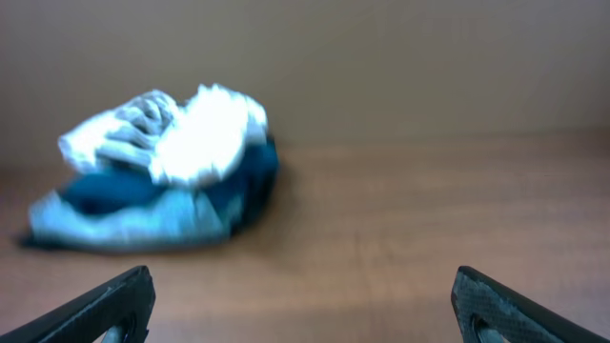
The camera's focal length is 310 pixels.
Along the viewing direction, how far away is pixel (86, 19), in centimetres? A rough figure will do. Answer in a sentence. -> In camera coordinates, pixel (86, 19) has a depth of 50 cm.
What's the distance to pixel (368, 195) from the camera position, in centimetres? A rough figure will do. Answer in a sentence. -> Pixel (368, 195) sits 47 cm from the camera.
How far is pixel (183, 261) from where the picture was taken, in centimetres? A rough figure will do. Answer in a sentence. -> Measured from the camera, pixel (183, 261) is 36 cm away.
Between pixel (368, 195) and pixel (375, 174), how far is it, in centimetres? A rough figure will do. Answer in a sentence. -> The actual distance between pixel (375, 174) and pixel (368, 195) is close to 7 cm.
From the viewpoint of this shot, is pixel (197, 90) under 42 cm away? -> nope
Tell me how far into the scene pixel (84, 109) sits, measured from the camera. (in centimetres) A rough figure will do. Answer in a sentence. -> The distance between the lens and pixel (84, 109) is 57 cm.
